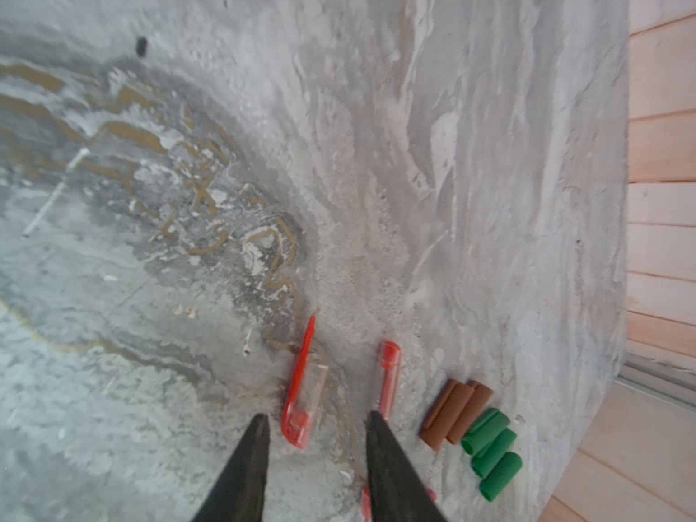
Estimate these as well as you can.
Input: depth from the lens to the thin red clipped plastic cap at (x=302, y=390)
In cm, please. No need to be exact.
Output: Approx. 13 centimetres.
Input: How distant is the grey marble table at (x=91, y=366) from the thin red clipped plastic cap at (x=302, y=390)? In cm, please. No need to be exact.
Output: Approx. 8 centimetres.
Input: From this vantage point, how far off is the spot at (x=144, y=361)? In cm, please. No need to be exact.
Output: Approx. 9 centimetres.
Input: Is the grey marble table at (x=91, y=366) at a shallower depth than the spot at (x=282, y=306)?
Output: Yes.
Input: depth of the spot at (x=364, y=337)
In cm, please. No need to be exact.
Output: Approx. 14 centimetres.
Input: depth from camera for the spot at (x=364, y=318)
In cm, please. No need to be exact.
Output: Approx. 14 centimetres.
